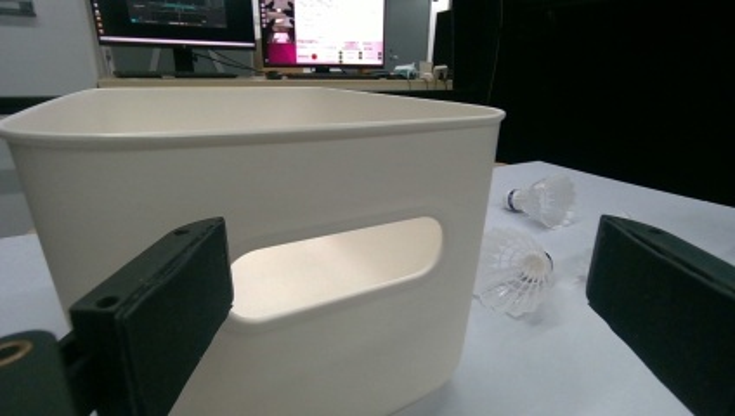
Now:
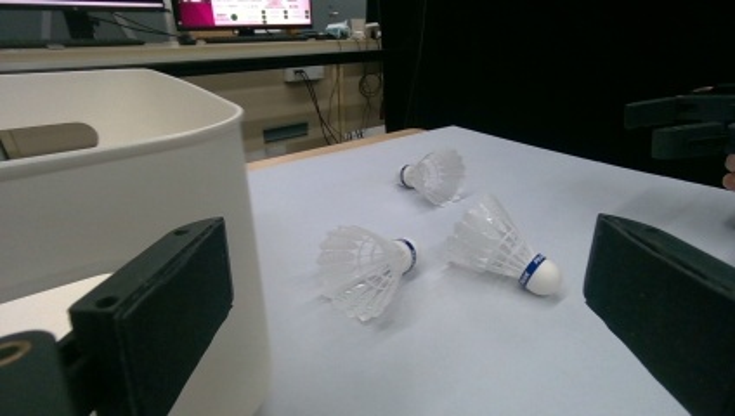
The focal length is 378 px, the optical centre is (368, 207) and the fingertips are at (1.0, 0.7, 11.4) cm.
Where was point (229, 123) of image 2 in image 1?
[490, 118]
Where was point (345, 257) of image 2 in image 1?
[488, 260]
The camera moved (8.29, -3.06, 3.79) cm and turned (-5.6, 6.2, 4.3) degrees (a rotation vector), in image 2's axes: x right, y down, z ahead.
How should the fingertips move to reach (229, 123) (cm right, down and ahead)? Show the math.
In image 1: (490, 118)
Lens distortion: small
With the camera's turn undone = (490, 118) rotated by (5.6, -6.2, -4.3) degrees = (441, 74)
Shift in x = 441 − 229 = 212 px
Pixels from centre = 441 − 368 = 73 px
Depth = (focal length × move right − pixels from centre × move ahead) / shift = (378 × 8.29 − 73 × 3.79) / 212 = (3133.62 − 276.67) / 212 = 2856.95 / 212 = 13.5 cm
Right of the camera = (x − centre x) × depth / focal length = (229 − 368) × 13.5 / 378 = -5.0 cm
Down from the camera = (y − centre y) × depth / focal length = (123 − 207) × 13.5 / 378 = -3.0 cm
From the fingertips = (right, down, depth) − fingertips = (-5.0, -3.0, 13.5) − (1.0, 0.7, 11.4) = (-6.0, -3.7, 2.1) cm
Between the fingers? no
